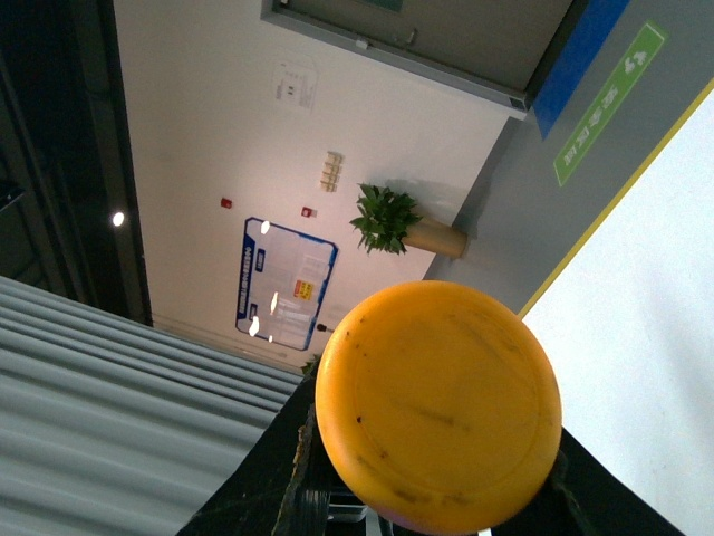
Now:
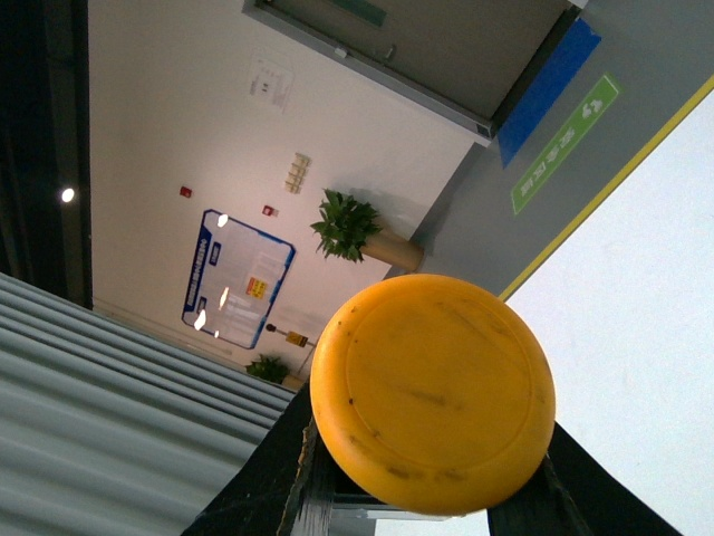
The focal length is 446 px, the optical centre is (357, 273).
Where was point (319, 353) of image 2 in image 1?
moved
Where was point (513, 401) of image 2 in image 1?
on the gripper
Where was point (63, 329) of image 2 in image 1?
[123, 346]
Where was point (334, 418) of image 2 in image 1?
moved
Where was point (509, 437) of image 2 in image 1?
on the gripper
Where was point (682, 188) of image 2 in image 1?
out of view
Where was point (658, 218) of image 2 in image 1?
out of view
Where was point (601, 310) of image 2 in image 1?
[668, 269]
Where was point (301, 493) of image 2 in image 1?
on the gripper
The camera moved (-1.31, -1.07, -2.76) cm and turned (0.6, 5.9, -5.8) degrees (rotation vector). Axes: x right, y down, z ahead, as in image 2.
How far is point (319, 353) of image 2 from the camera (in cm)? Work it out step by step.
In image 1: it moved, so can't triangulate
Estimated depth ≈ 7.0 cm
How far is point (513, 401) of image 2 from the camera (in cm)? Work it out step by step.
In image 1: it moves with the camera, so can't triangulate
Estimated depth ≈ 6.8 cm
